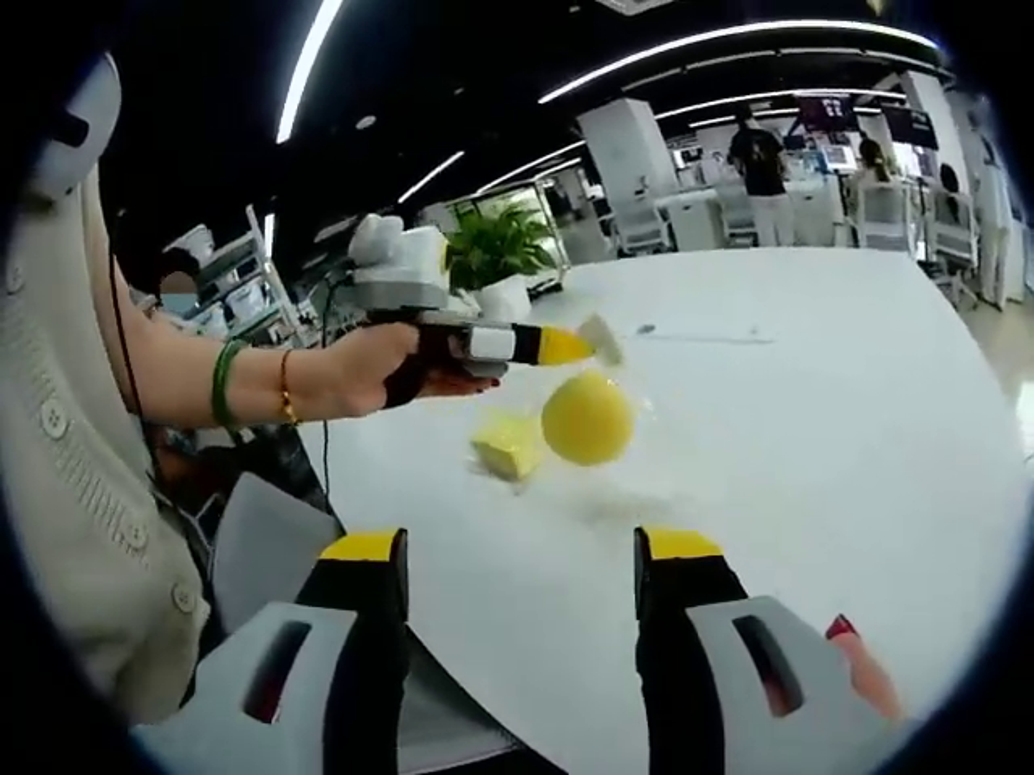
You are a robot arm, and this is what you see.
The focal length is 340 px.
If the items were numbered upward starting from the bottom of the picture, which of the yellow ball or the potted plant gets the larger number?
the potted plant

A helper must lay a rope straight from the camera to one object. Which requires the longest rope, the yellow ball or the potted plant?
the potted plant

For the potted plant and the yellow ball to be equally far from the camera by moving only the potted plant, should the potted plant go away from the camera or toward the camera?
toward the camera

Cropping slivers off the image's lower edge, which object is lost sooner, the potted plant or the yellow ball?
the yellow ball

